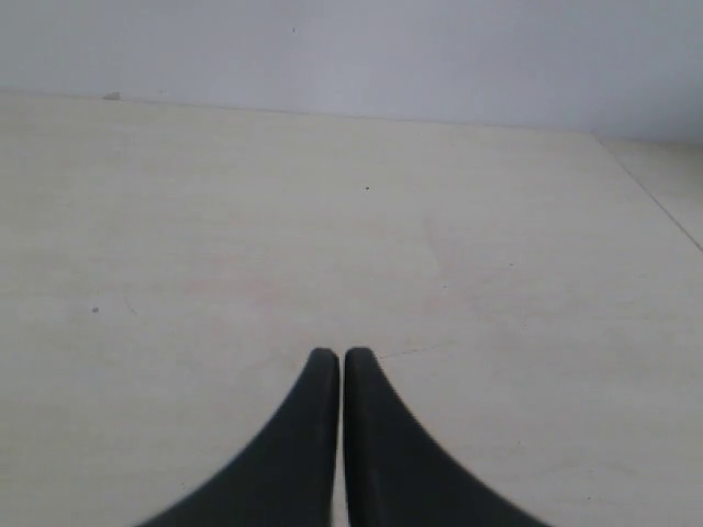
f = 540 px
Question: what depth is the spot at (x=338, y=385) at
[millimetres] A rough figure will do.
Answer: 98

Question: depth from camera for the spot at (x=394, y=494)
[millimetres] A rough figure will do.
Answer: 65

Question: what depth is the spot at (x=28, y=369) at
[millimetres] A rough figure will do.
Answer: 303

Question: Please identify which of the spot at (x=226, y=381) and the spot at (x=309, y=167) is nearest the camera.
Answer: spot at (x=226, y=381)

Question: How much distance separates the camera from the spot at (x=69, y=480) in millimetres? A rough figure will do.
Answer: 253

